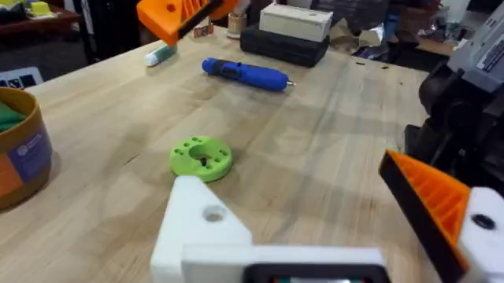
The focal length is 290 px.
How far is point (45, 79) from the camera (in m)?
2.447
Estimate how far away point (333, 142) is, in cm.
50.5
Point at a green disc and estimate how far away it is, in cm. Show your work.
Location: (200, 156)
Edges: (170, 159), (231, 159)
Apparent size = 231 − 170 = 61 px
Real size ≈ 8.5 cm
Distance = focal length × real size ÷ apparent size = 290 × 8.5 ÷ 61 = 40.4 cm
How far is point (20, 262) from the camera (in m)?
0.282
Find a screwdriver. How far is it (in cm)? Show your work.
Location: (268, 79)
Edges: (202, 62), (294, 85)
Apparent size = √((294 − 202)² + (85 − 62)²) = 95 px
Real size ≈ 22.0 cm
Distance = focal length × real size ÷ apparent size = 290 × 22.0 ÷ 95 = 67.2 cm
